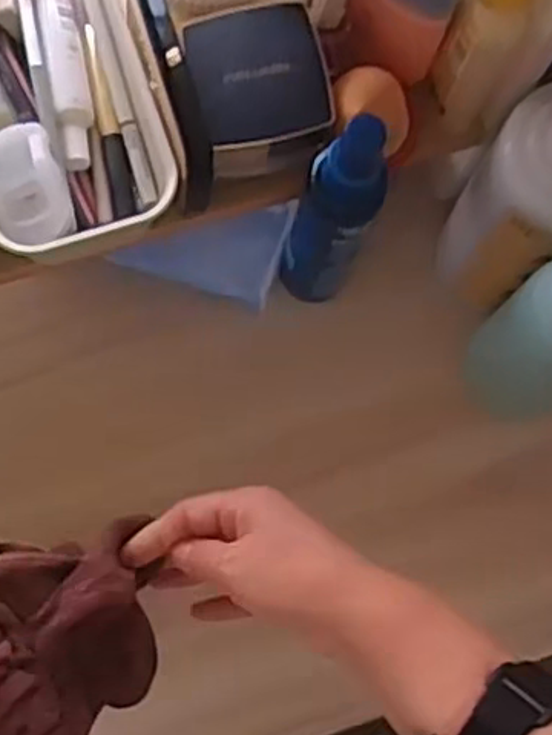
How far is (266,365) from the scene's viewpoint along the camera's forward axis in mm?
582

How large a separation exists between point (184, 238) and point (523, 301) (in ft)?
0.68

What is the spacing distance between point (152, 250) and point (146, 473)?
0.14 meters

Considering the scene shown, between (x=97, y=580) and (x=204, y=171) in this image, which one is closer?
(x=97, y=580)

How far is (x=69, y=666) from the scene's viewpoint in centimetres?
38.8

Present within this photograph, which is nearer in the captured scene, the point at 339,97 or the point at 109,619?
the point at 109,619

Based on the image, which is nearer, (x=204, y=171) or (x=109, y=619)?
(x=109, y=619)

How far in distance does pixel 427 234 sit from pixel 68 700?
38.1 centimetres

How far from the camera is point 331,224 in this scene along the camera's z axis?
486 mm

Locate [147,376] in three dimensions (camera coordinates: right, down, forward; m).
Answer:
(-0.082, 0.007, 0.579)

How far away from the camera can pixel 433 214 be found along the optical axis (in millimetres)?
625

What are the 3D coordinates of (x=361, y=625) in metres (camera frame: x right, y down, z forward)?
(0.036, 0.109, 0.372)

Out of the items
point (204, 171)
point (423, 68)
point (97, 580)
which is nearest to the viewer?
point (97, 580)

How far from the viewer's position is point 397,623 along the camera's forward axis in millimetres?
368

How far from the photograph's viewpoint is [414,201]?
2.047ft

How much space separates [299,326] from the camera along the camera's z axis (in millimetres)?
590

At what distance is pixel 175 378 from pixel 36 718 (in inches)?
10.06

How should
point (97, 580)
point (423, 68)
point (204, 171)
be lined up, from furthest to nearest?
point (423, 68) > point (204, 171) > point (97, 580)

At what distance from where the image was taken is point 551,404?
1.677 feet

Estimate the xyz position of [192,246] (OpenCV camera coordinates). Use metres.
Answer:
(-0.053, -0.073, 0.576)

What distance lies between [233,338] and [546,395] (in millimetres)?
195

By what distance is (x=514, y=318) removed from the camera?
1.649 feet

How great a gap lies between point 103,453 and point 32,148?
0.20 meters
